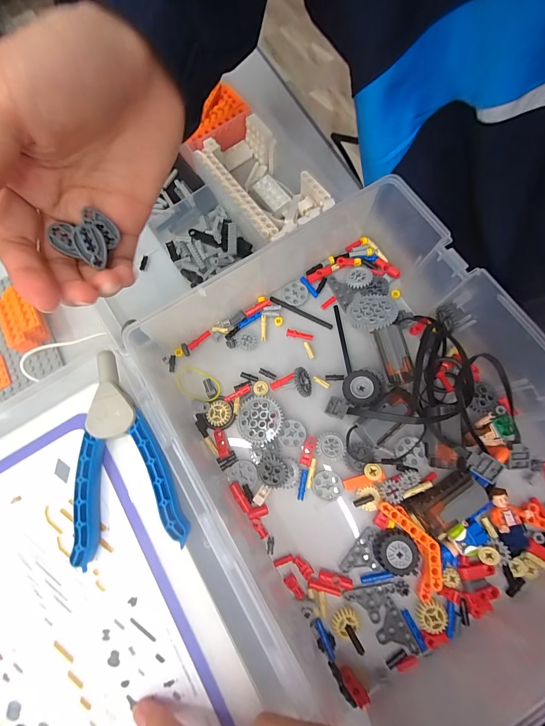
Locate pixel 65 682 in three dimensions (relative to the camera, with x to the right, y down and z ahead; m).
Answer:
(-0.117, 0.181, 0.169)

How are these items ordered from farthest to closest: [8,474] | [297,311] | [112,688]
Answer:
[297,311], [8,474], [112,688]

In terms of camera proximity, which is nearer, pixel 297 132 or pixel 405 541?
pixel 405 541

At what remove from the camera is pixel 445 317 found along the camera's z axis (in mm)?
266

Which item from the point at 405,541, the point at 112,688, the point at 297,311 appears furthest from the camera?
the point at 297,311

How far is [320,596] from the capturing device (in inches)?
9.03

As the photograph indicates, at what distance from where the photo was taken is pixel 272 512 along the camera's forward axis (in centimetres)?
24.7

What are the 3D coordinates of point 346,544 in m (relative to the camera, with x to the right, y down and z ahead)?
(0.056, 0.139, 0.242)

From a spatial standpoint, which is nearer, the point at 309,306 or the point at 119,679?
the point at 119,679

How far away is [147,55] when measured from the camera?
0.137m

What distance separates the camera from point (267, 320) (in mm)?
289

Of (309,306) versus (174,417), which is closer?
(174,417)

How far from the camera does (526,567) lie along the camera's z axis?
23.6 centimetres

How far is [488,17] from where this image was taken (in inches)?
7.21

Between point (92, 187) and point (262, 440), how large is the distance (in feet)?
0.662

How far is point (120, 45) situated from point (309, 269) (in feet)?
0.667

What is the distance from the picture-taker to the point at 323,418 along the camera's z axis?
264 millimetres

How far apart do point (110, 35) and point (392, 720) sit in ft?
1.280

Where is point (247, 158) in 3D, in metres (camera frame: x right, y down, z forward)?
(-0.028, -0.219, 0.338)

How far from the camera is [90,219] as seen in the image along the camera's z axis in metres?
0.168

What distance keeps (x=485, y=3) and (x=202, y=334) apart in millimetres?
270

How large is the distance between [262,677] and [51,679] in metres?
0.121

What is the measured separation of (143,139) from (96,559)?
0.242 metres
